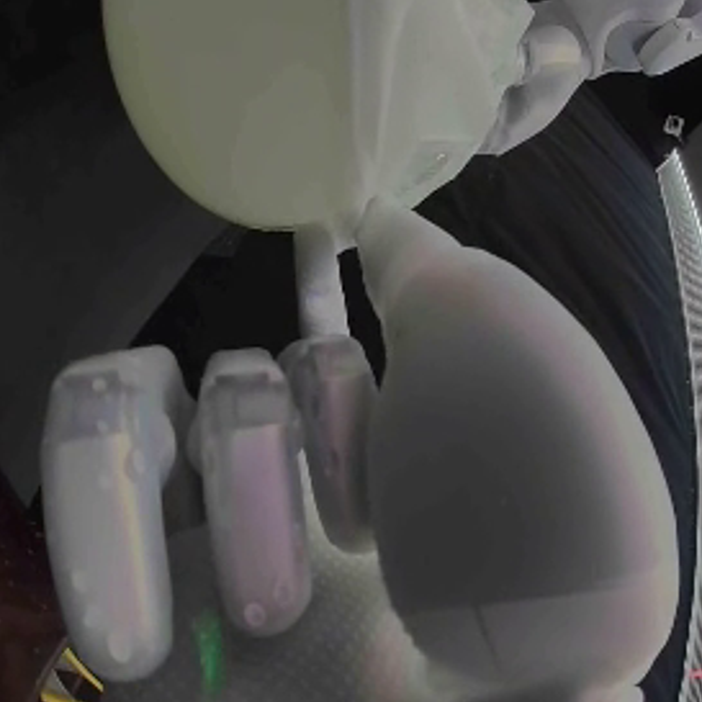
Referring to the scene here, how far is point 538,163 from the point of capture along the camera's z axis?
104.3 cm

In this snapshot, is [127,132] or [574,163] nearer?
[127,132]

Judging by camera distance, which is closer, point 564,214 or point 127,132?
point 127,132

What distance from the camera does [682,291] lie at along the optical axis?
1.24 meters

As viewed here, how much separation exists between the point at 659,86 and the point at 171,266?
2.76 m

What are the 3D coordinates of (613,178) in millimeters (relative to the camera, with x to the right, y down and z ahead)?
(1269, -666, 1283)

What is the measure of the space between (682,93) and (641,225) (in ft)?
3.71

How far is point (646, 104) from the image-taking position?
1511 mm

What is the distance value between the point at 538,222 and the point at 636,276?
0.62 meters

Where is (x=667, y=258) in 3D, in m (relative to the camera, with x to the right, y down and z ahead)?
(1.659, -0.368, 1.304)

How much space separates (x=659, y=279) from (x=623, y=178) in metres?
0.48

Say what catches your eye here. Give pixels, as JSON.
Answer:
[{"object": "balloon", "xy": [253, 14]}]

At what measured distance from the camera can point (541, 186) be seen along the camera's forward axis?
1006mm

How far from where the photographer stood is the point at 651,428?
87.9cm

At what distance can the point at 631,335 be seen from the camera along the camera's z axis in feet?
3.17

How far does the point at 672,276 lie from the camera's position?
1268mm

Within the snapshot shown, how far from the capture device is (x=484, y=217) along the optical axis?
0.86 metres

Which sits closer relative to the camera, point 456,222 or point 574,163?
point 456,222
